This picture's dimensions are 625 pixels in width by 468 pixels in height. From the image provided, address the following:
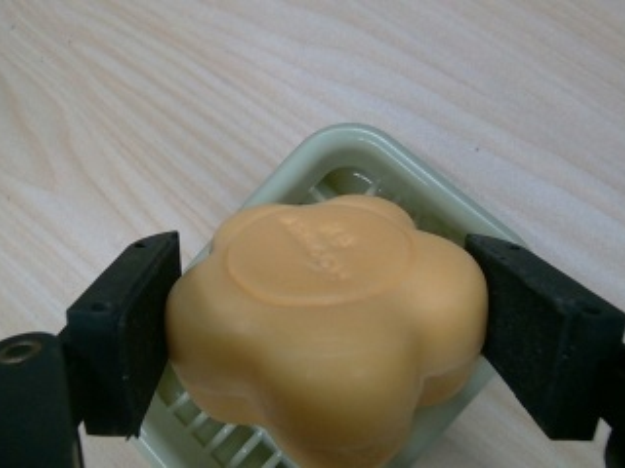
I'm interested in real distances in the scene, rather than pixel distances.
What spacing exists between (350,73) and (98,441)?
176mm

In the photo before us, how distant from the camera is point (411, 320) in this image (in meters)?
0.073

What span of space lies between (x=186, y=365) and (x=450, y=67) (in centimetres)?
14.8

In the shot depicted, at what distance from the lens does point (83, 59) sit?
0.186 m

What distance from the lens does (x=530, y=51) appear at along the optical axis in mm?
165

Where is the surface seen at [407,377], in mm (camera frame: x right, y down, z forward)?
(15, 23, 69)

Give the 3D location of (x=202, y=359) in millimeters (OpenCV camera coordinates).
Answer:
(-19, 22, 73)

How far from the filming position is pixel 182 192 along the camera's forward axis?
17.1cm

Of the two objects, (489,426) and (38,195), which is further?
(38,195)

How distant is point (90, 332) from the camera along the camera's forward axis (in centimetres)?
6.3

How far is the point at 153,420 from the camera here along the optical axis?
13.0 cm

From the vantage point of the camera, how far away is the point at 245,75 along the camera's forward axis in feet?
0.578

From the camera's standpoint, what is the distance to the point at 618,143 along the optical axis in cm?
15.7

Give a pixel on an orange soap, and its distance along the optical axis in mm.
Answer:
[329, 322], 69 mm

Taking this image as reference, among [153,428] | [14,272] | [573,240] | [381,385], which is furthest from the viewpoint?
[14,272]

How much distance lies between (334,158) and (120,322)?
0.094 meters

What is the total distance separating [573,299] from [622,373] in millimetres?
13

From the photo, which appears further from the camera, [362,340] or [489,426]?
[489,426]
